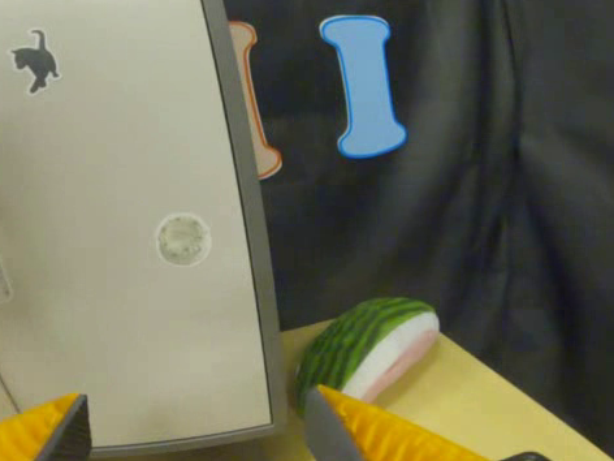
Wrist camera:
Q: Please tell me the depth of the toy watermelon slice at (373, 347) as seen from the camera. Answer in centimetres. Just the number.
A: 52.8
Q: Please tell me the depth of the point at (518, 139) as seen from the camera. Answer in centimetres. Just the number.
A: 82.4
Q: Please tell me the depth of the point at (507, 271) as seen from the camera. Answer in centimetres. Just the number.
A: 95.2
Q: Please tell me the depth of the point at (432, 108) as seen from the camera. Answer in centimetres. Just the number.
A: 75.9
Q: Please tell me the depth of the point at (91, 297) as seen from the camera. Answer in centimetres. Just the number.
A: 29.7
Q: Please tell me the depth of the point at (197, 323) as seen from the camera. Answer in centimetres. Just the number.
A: 33.3
